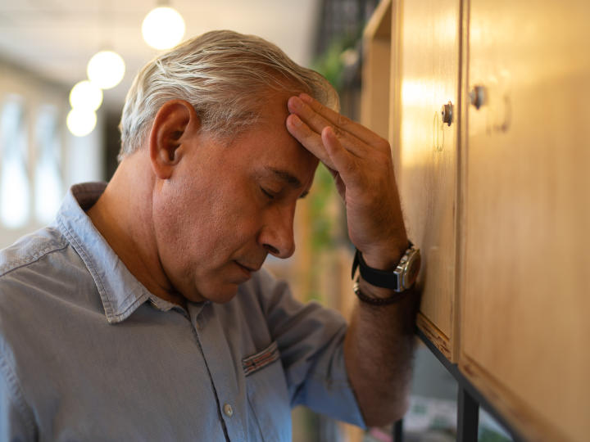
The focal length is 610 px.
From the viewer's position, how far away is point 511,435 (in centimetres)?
65

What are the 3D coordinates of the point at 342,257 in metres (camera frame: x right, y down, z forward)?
(0.27, 0.21, 3.45)

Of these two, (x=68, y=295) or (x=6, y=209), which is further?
(x=6, y=209)

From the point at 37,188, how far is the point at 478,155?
12.9 m

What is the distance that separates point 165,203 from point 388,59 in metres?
0.81

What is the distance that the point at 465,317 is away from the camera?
83cm

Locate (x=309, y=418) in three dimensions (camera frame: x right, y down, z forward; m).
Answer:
(0.11, 1.54, 4.76)

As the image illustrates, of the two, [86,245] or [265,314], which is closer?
[86,245]

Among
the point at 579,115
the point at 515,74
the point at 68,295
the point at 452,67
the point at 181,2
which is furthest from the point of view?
the point at 181,2

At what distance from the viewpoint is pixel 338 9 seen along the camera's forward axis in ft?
16.3

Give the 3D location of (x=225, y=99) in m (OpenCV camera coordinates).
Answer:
(-0.13, -0.23, 1.14)

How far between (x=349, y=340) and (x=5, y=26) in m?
7.97

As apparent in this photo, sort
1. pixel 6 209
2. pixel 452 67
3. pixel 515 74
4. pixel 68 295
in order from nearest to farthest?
1. pixel 515 74
2. pixel 452 67
3. pixel 68 295
4. pixel 6 209

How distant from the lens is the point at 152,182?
1.20 metres

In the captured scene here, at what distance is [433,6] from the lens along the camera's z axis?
3.22 ft

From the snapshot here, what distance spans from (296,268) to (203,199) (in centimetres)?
822

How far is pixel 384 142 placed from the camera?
3.88 feet

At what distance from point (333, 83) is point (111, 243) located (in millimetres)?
2987

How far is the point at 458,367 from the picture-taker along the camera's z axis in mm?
868

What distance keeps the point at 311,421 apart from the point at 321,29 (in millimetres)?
4167

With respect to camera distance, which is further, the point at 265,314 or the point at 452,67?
the point at 265,314

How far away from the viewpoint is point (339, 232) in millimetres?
4287

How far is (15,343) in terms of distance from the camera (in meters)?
0.94
